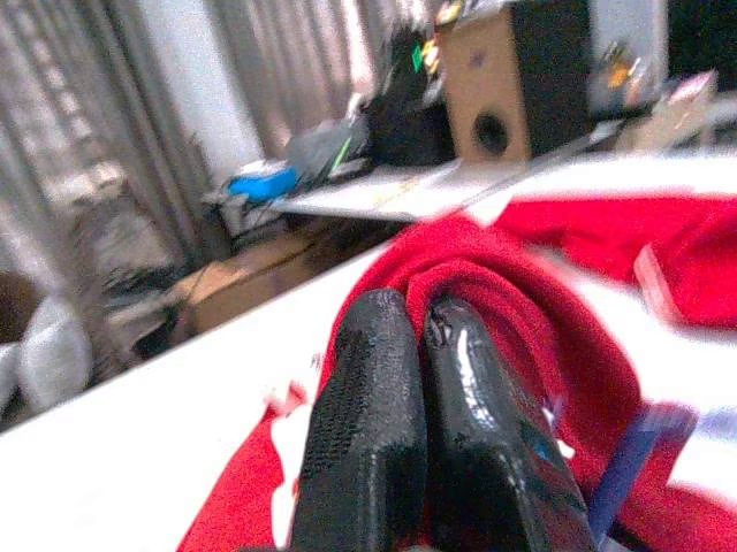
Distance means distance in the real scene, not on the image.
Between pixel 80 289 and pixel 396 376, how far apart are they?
136.7 cm

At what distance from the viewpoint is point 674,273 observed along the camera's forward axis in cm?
40.7

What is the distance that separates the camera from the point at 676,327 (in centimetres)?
38.7

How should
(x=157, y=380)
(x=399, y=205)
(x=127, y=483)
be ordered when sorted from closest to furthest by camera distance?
(x=127, y=483) → (x=157, y=380) → (x=399, y=205)

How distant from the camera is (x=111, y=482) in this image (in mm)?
399

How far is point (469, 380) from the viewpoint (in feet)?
0.214

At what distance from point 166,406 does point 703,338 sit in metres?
0.510

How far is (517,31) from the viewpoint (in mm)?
968

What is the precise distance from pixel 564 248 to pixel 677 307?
7.25 inches

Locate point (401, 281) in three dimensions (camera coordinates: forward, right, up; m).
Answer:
(0.098, 0.006, -0.001)

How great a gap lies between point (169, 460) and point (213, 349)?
0.696 ft

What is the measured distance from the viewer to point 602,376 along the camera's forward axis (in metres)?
0.108

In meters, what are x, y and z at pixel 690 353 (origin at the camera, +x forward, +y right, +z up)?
(0.360, 0.246, -0.060)

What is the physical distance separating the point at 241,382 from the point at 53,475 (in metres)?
0.184

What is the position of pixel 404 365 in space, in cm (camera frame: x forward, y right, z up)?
(6.6, 0.4, -1.3)

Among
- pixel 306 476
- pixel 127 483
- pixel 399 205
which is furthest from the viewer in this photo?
pixel 399 205

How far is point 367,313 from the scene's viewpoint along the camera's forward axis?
0.252 ft

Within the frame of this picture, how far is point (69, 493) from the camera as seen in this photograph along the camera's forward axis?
15.70 inches

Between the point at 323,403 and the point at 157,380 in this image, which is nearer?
the point at 323,403

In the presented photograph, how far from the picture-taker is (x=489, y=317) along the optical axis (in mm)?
99

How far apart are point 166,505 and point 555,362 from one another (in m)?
0.350

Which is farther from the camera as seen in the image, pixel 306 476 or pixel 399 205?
pixel 399 205

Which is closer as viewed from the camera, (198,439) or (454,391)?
(454,391)
